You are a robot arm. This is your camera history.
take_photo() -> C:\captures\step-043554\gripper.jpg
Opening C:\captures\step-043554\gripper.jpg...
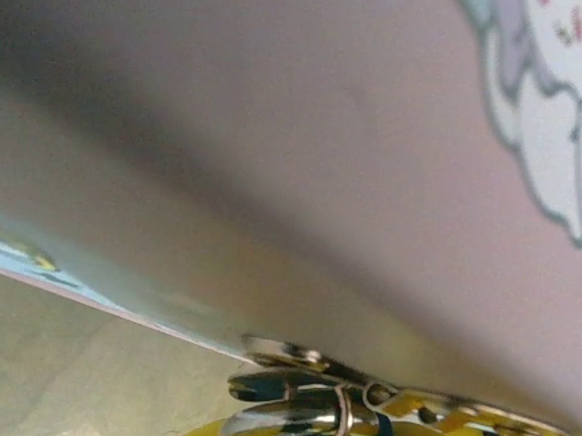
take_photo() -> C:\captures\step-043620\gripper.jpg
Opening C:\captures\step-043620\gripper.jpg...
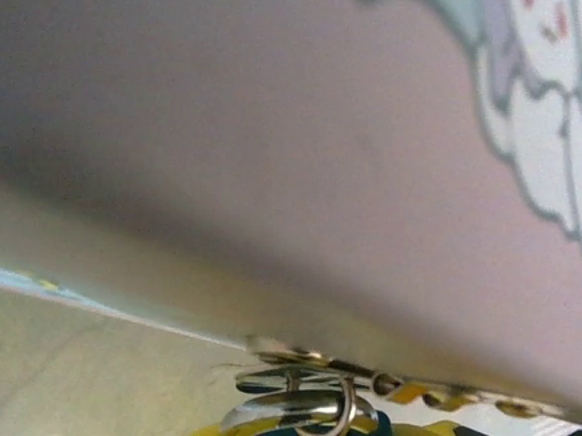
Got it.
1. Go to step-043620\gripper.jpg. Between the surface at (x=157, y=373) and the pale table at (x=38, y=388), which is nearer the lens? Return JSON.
{"estimate": "pale table at (x=38, y=388)"}
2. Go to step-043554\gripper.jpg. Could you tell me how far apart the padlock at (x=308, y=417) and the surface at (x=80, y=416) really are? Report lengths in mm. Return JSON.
{"estimate_mm": 65}
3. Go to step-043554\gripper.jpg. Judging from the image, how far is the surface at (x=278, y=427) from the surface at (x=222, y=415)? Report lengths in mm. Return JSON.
{"estimate_mm": 75}
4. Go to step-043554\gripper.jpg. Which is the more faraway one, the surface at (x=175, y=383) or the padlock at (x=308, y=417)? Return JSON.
{"estimate": "surface at (x=175, y=383)"}
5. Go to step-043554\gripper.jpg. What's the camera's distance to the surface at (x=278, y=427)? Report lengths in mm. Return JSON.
{"estimate_mm": 71}
